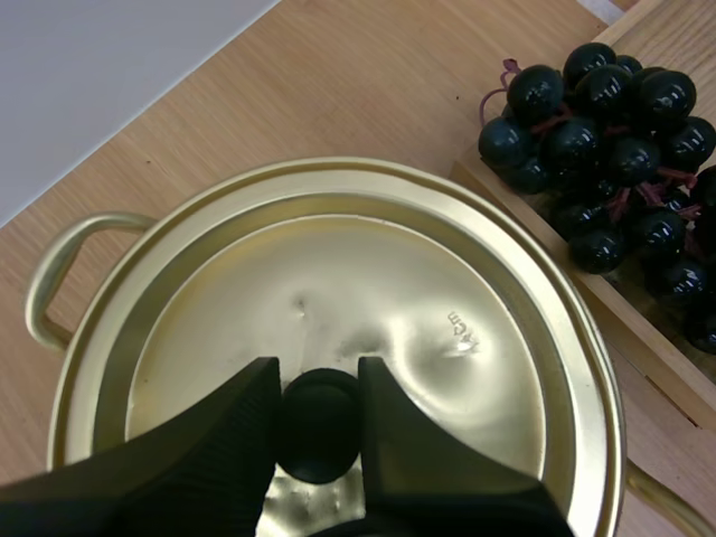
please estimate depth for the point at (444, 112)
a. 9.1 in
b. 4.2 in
a.
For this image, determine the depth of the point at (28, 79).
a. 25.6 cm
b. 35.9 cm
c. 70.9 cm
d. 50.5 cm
a.
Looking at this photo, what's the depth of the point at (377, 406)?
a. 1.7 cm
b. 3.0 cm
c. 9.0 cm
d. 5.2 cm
c.
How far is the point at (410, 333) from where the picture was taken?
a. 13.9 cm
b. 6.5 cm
a.
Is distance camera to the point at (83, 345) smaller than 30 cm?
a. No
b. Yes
b.
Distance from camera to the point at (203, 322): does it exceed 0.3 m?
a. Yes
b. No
b.
